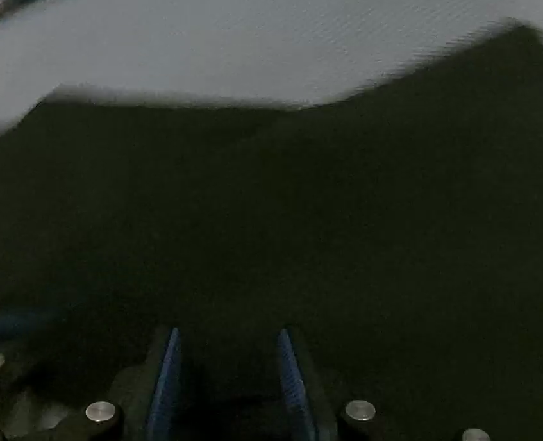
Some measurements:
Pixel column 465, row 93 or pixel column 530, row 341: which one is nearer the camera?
pixel column 530, row 341
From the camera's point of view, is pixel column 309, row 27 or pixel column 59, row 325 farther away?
pixel column 309, row 27
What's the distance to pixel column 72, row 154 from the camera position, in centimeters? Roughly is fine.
27
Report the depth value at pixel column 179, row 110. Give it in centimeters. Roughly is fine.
27
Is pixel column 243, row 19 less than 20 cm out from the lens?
No
